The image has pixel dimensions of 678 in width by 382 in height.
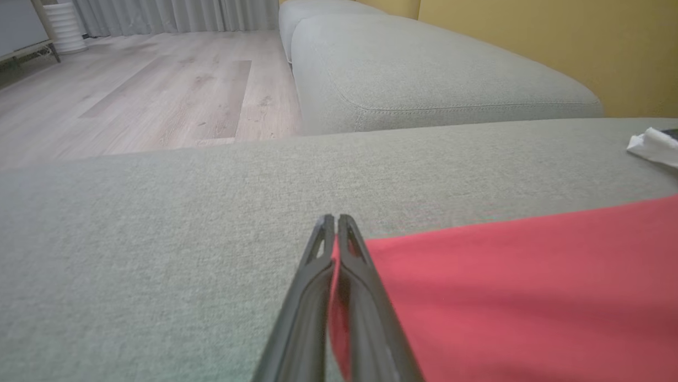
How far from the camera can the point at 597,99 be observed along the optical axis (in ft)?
1.738

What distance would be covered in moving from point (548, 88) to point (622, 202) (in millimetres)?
429

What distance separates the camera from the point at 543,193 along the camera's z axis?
0.180 metres

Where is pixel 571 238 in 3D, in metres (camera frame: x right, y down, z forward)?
(0.123, 0.025, 0.140)

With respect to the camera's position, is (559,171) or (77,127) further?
(77,127)

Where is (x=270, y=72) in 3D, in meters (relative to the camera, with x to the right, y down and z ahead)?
(-0.429, -0.747, 1.719)

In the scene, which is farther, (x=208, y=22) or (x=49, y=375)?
(x=208, y=22)

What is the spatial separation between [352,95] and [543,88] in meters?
0.355

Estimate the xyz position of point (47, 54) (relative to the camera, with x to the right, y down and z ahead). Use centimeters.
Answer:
(-232.0, -109.5, 200.8)

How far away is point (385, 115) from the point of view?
1.422 feet

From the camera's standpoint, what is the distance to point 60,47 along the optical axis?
6.727 ft

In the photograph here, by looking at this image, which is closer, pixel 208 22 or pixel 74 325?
pixel 74 325

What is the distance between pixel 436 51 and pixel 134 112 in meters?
1.293

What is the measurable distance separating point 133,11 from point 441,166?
3.780m

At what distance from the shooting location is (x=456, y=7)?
40.53 inches

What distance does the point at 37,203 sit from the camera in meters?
0.175

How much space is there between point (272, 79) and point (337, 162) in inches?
61.47

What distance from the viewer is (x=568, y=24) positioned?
624 mm

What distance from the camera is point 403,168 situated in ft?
0.678

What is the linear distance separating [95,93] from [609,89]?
2.078 metres

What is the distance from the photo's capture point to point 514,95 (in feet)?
1.553

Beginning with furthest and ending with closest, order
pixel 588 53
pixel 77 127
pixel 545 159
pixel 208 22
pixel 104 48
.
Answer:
1. pixel 208 22
2. pixel 104 48
3. pixel 77 127
4. pixel 588 53
5. pixel 545 159

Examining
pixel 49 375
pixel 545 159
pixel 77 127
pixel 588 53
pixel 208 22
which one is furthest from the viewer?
pixel 208 22
